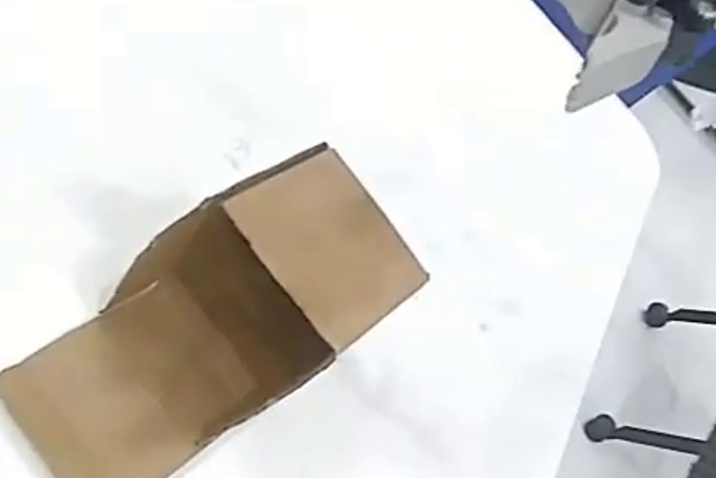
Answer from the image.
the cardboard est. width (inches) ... 3.7
